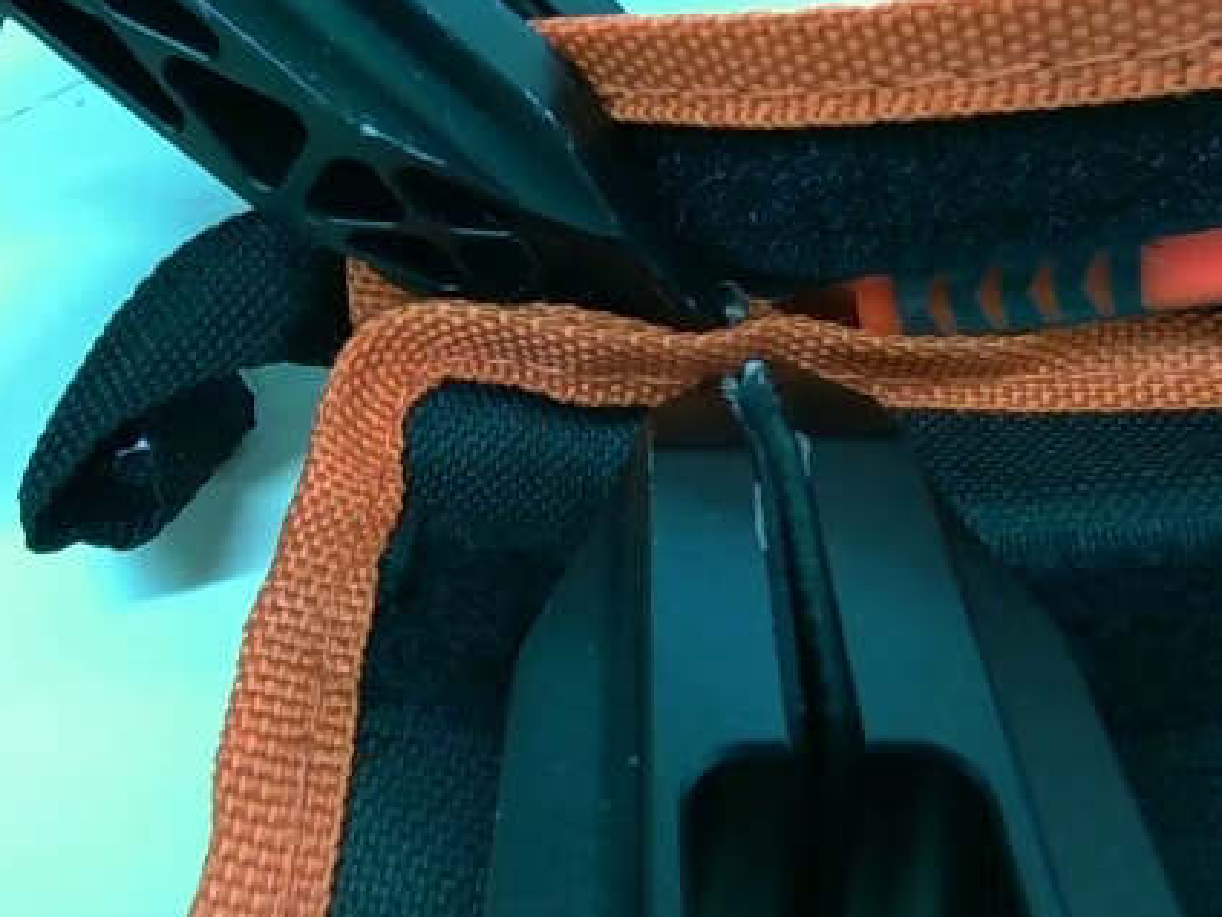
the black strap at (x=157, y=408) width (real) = 0.018 meters.
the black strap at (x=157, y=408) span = 0.036 meters.
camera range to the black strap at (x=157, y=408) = 0.105 meters.
